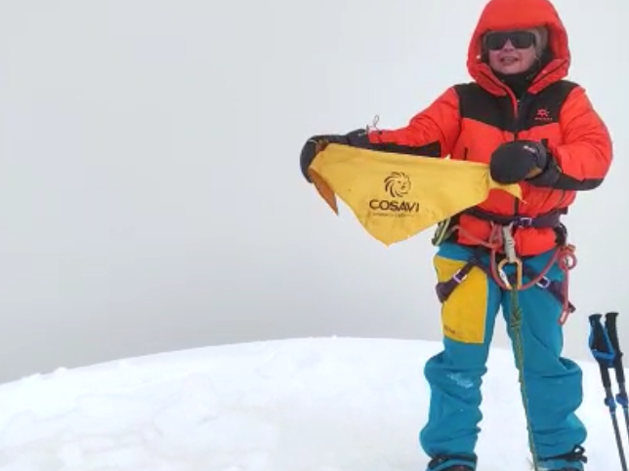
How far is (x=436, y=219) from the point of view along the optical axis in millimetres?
3072

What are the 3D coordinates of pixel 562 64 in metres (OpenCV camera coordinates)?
(0.99, -0.68, 3.24)

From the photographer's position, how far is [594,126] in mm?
3099

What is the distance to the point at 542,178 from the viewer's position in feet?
9.32

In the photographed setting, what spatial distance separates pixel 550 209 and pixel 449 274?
19.0 inches

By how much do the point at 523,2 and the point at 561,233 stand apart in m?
0.95

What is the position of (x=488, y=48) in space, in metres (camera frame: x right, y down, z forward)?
(0.72, -0.77, 3.33)

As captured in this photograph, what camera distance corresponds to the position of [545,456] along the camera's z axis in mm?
3420

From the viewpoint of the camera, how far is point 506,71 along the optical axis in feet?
10.8

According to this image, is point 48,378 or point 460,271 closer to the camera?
point 460,271

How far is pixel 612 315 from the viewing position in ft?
9.58

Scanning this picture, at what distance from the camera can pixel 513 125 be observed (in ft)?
10.5

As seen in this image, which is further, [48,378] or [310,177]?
[48,378]

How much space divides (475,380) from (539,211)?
0.75 m

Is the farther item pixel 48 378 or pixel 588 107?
pixel 48 378

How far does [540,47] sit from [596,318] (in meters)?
1.17

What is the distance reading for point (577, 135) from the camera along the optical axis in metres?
3.09

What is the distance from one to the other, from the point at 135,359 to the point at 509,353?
2.39 metres

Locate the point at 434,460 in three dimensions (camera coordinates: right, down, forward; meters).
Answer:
(0.50, 0.95, 3.40)

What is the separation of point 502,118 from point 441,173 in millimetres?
408

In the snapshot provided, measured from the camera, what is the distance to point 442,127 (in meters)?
3.34
